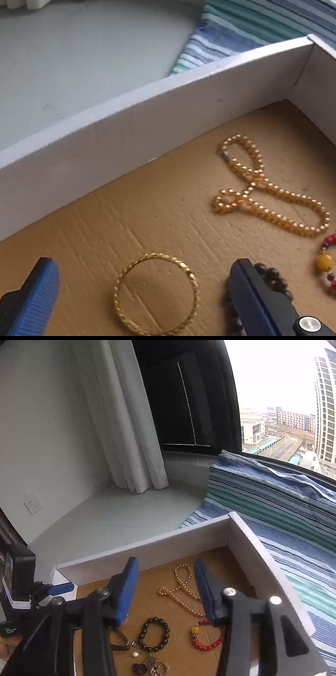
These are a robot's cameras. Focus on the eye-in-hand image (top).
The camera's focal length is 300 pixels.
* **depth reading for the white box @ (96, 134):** 22 centimeters.
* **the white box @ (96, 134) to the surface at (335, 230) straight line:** 26 centimeters.
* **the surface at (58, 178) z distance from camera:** 23 centimeters.
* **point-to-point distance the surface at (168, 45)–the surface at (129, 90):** 12 centimeters.
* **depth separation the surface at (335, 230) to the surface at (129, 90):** 9 centimeters.
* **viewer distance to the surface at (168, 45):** 45 centimeters.
